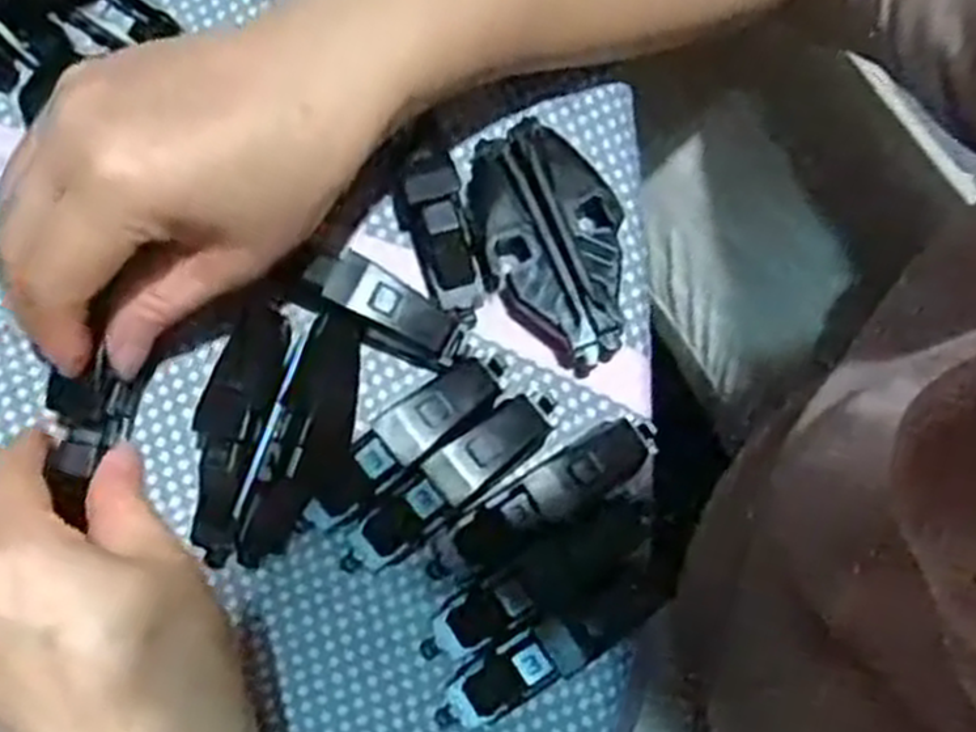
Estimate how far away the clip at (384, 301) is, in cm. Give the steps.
Endpoints: (301, 268), (458, 346)
Actual size ≈ 5.5 cm
Apparent size = √((458 − 301)² + (346 − 268)²) = 175 px
Focal length ≈ 1030 px
Distance = focal length × actual size ÷ apparent size = 1030 × 5.5 ÷ 175 = 32.4 cm
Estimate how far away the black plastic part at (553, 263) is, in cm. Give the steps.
Endpoints: (479, 142), (614, 354)
Actual size ≈ 8.1 cm
Apparent size = √((614 − 479)² + (354 − 142)²) = 251 px
Distance = focal length × actual size ÷ apparent size = 1030 × 8.1 ÷ 251 = 33.2 cm
